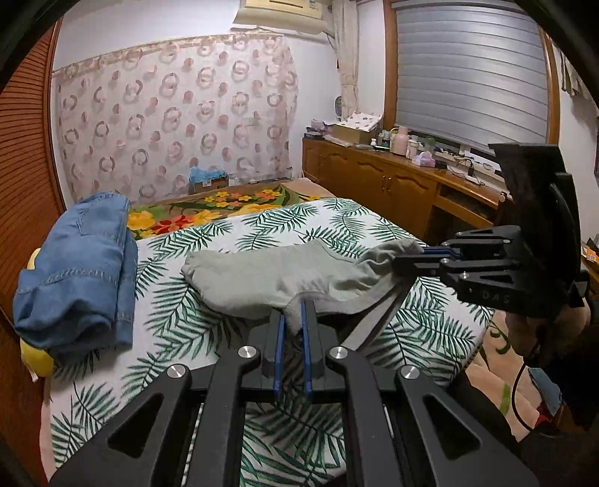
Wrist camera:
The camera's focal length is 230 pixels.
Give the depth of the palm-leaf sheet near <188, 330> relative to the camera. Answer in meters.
The camera is 0.23 meters from the palm-leaf sheet near <188, 330>.
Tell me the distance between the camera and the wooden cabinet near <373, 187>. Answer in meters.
Roughly 1.56 meters.
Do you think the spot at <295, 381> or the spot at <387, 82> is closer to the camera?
The spot at <295, 381> is closest.
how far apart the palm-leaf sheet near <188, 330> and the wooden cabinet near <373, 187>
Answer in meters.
Straight line: 1.60 meters.
